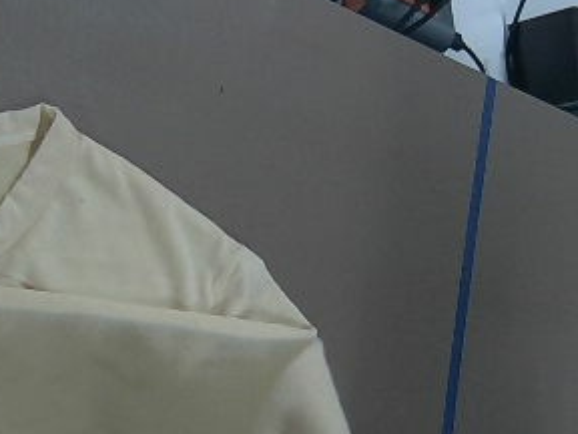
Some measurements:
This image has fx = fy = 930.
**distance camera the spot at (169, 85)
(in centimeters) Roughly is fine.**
50

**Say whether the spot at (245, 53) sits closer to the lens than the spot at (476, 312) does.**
yes

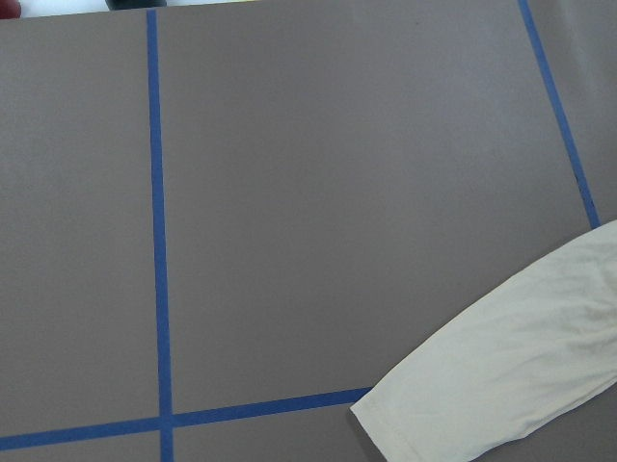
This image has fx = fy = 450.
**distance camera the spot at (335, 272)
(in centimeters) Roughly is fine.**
39

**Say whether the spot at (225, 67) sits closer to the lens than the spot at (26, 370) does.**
no

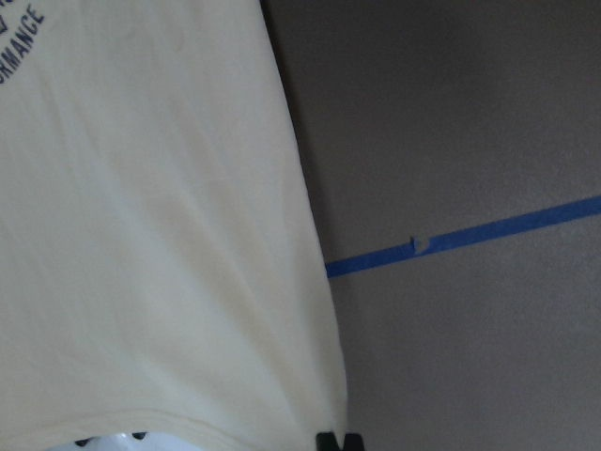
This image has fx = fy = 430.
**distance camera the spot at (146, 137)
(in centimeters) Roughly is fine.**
24

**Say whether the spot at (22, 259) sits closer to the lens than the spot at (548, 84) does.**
no

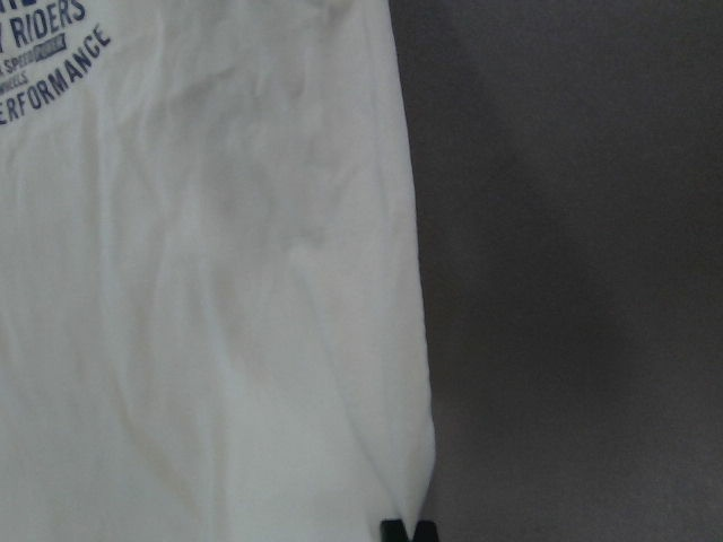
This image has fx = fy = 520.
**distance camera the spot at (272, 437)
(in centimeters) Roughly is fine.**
22

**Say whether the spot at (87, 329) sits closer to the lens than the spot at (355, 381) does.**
no

